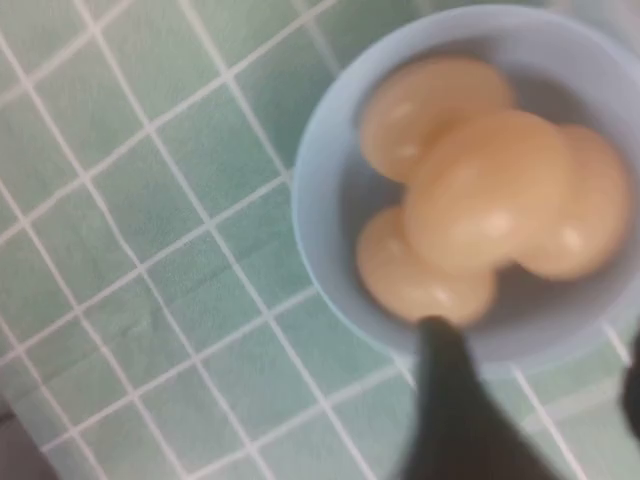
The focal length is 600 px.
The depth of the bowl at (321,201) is 23.5 cm.
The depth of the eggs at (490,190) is 18.1 cm.
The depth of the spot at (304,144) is 22.0 cm.
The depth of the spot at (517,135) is 18.0 cm.
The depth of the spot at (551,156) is 17.9 cm.
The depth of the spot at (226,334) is 27.9 cm.
